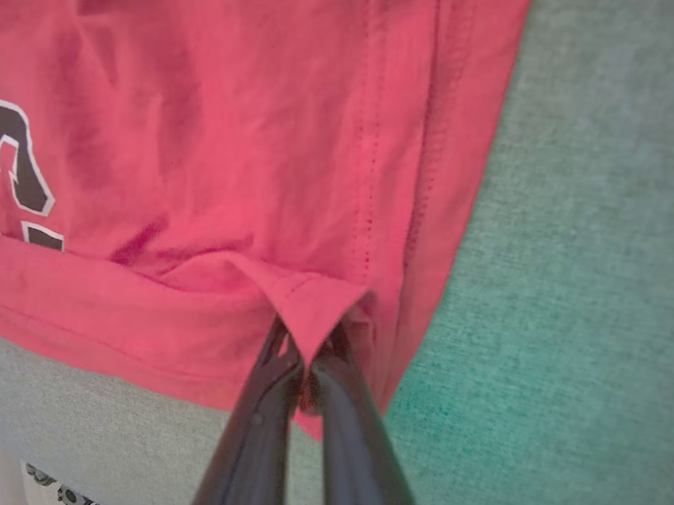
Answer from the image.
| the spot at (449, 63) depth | 8.9 centimetres. |
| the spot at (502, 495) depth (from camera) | 11.1 centimetres. |
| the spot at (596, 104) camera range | 8.7 centimetres. |
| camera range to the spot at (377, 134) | 9.6 centimetres. |
